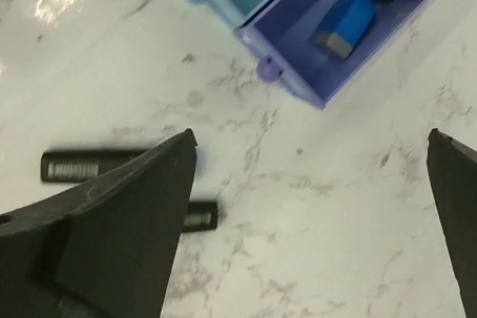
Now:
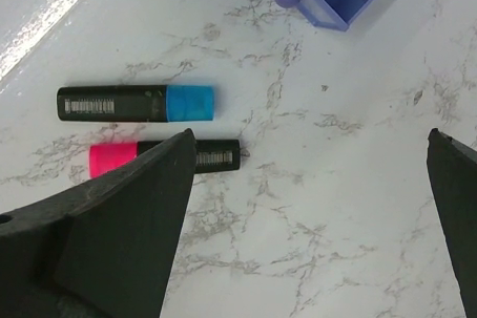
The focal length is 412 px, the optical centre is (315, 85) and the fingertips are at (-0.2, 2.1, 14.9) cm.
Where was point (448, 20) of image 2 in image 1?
[412, 90]
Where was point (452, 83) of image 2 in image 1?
[415, 147]
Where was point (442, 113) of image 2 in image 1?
[407, 175]
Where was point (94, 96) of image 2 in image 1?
[78, 159]
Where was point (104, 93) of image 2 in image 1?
[88, 157]
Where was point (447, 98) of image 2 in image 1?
[410, 160]
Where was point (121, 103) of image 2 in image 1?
[105, 166]
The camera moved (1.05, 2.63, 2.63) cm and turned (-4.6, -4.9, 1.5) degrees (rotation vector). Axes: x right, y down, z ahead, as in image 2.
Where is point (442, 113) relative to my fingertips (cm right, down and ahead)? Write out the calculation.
Match in image 1: (407, 175)
Lens distortion: small
With the camera's turn undone = (407, 175) rotated by (4.6, 4.9, -1.5) degrees = (445, 140)
Disparity in y = 140 - 113 = 27 px
Pixels from centre = 140 - 85 = 55 px
Depth = (focal length * move down - pixels from centre * move ahead) / disparity = (412 * 2.63 - 55 * 2.63) / 27 = (1083.56 - 144.65) / 27 = 938.91 / 27 = 34.8 cm
Right of the camera = (x - centre x) * depth / focal length = (442 - 315) * 34.8 / 412 = 10.7 cm
Down from the camera = (y - centre y) * depth / focal length = (113 - 85) * 34.8 / 412 = 2.4 cm
From the fingertips = (right, down, depth) - fingertips = (10.7, 2.4, 34.8) - (-0.2, 2.1, 14.9) = (10.9, 0.3, 19.9) cm
Would the fingertips close on that exact spot? no
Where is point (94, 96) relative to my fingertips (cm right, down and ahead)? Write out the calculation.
Match in image 1: (78, 159)
Lens distortion: small
With the camera's turn undone = (78, 159) rotated by (4.6, 4.9, -1.5) degrees = (127, 128)
Disparity in x = 127 - 94 = 33 px
Pixels from centre = 127 - 315 = -188 px
Depth = (focal length * move right - pixels from centre * move ahead) / disparity = (412 * 1.05 - (-188) * 2.63) / 33 = (432.6 - (-494.44)) / 33 = 927.04 / 33 = 28.1 cm
Right of the camera = (x - centre x) * depth / focal length = (94 - 315) * 28.1 / 412 = -15.1 cm
Down from the camera = (y - centre y) * depth / focal length = (96 - 85) * 28.1 / 412 = 0.8 cm
From the fingertips = (right, down, depth) - fingertips = (-15.1, 0.8, 28.1) - (-0.2, 2.1, 14.9) = (-14.9, -1.3, 13.2) cm
Would the fingertips close on that exact spot? no
